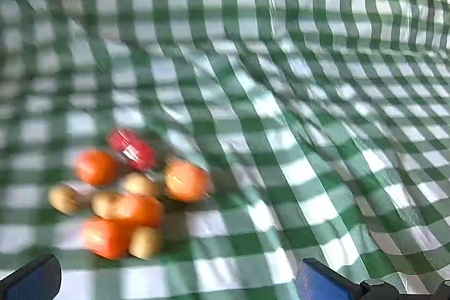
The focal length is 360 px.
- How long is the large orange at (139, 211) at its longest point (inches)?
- 1.6 in
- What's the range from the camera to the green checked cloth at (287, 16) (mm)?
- 589 mm
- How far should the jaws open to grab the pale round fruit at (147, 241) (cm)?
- 2.6 cm
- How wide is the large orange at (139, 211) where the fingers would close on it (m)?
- 0.026 m
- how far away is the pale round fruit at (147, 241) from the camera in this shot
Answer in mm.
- 287 mm
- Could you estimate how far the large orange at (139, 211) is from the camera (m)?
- 0.297 m
